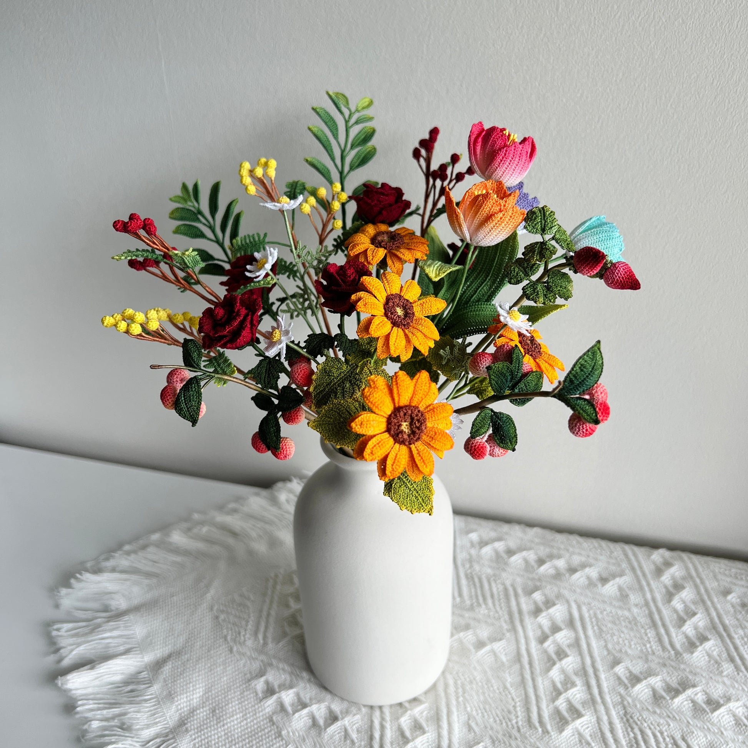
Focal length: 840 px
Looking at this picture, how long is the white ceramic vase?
157 millimetres
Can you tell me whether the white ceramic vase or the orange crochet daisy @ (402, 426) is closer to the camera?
The orange crochet daisy
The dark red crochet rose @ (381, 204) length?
35 millimetres
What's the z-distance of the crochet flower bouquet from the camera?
433 millimetres
